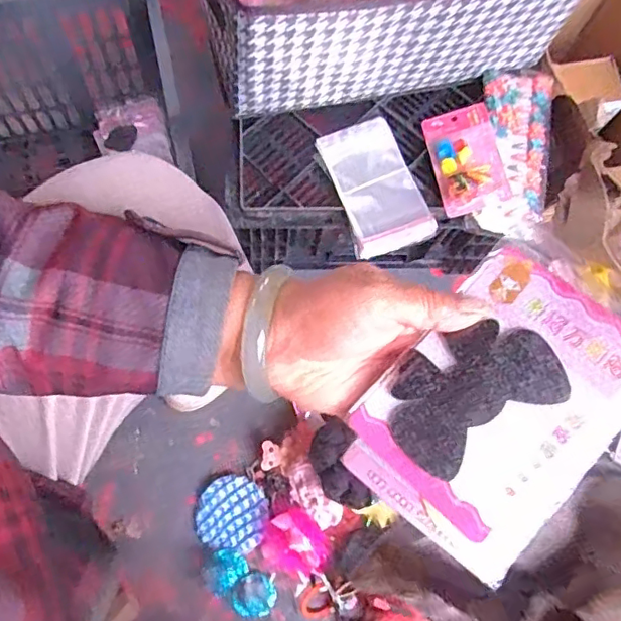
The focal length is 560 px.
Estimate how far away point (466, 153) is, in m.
0.680
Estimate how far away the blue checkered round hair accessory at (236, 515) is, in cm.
74.1
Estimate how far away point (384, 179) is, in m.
0.676
